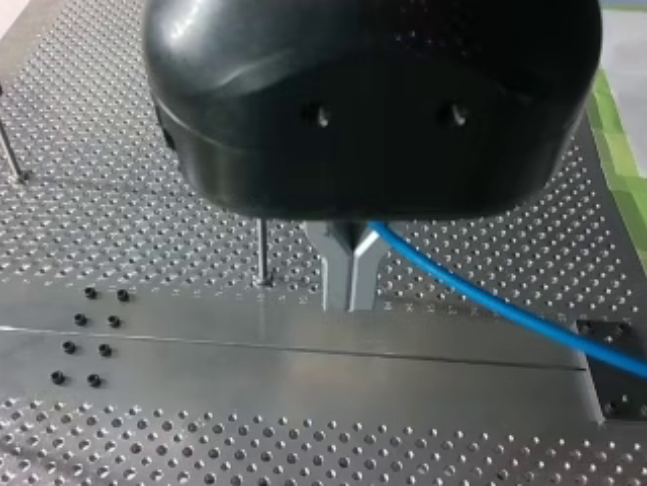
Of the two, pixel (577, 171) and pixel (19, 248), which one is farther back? pixel (577, 171)
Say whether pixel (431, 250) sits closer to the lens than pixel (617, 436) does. no
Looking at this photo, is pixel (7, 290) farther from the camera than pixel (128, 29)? no
